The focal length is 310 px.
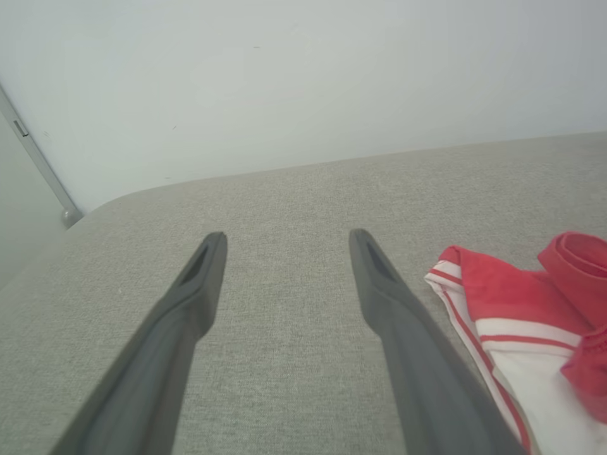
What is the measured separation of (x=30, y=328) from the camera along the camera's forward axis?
27.1 centimetres

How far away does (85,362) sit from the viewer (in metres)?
0.23

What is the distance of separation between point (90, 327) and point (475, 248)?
0.33m

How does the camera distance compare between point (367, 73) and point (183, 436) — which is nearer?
point (183, 436)

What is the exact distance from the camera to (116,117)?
0.65 meters

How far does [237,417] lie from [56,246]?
0.38 meters

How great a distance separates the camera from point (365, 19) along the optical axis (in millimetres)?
509

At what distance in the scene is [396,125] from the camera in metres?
0.61

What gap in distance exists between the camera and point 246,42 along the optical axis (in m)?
0.54

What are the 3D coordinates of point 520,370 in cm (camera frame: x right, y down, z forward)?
(11.3, 7.5, 15.8)

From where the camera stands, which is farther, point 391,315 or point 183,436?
point 183,436

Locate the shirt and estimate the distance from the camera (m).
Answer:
(532, 328), 0.167 m

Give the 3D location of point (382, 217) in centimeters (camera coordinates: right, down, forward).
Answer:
(8.0, -1.1, 30.7)

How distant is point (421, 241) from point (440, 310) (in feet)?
0.24

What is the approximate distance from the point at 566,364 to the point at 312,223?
22.1 centimetres

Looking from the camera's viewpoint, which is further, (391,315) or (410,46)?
(410,46)

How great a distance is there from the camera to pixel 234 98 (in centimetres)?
60.4

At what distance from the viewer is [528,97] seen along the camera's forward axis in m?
0.56
